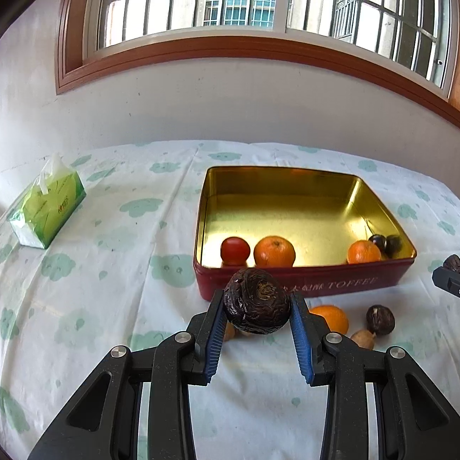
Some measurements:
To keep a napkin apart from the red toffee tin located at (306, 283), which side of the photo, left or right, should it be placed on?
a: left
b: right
a

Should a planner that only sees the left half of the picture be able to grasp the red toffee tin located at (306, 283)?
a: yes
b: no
b

